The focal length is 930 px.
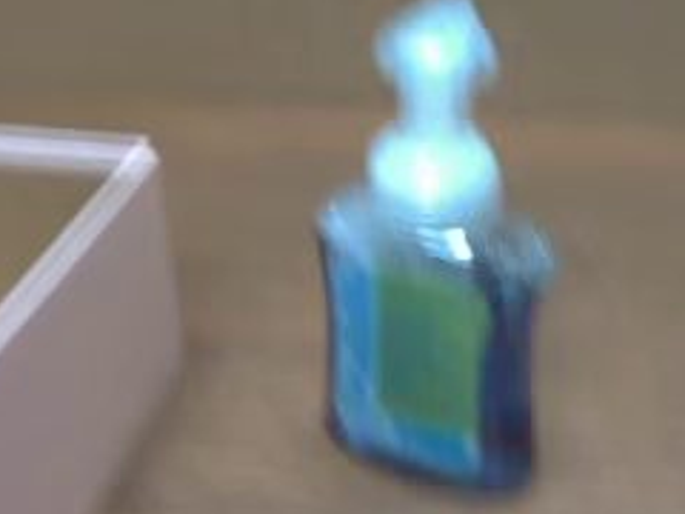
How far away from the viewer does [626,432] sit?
37.3 cm

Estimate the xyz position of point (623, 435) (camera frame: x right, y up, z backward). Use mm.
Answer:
(111, -69, -372)

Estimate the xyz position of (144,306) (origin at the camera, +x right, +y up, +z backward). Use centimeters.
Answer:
(-7.6, -1.9, -36.1)

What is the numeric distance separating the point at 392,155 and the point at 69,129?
385 mm

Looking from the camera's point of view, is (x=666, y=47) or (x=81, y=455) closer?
(x=81, y=455)

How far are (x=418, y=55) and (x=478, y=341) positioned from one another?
0.312ft

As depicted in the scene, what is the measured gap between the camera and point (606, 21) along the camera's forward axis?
22.61 inches

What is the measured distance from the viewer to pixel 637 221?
1.667 ft

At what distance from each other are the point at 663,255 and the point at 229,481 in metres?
0.255

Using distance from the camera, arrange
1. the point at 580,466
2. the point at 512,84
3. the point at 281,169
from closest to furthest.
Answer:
the point at 580,466 → the point at 281,169 → the point at 512,84

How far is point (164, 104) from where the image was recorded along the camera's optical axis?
0.659m

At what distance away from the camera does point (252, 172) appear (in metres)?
0.565

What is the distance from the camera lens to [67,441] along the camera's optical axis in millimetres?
305

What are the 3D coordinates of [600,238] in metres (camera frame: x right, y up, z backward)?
(0.138, 0.011, -0.495)

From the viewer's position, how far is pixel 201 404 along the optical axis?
393 millimetres

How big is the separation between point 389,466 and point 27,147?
0.630 feet

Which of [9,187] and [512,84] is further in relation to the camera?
[512,84]

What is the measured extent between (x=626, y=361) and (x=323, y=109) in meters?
0.309

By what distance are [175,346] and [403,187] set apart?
0.495 ft

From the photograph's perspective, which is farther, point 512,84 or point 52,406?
point 512,84

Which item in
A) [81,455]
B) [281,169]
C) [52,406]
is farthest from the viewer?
[281,169]

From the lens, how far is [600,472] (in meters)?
0.356

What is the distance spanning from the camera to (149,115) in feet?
2.115
